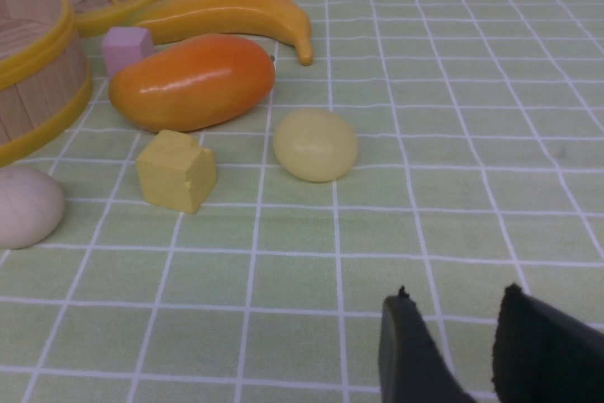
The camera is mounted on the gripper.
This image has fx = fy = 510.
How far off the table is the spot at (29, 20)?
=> Approx. 1.2 inches
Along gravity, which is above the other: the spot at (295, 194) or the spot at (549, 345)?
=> The spot at (549, 345)
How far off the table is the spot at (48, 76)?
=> Approx. 1.7 inches
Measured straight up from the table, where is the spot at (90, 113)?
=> Approx. 0.0 inches
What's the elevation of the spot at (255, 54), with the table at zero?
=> Approx. 1.8 inches
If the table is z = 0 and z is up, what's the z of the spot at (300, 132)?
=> Approx. 1.3 inches
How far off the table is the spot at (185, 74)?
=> Approx. 1.9 inches
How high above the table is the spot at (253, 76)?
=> Approx. 1.4 inches
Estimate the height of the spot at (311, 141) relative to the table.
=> Approx. 1.2 inches
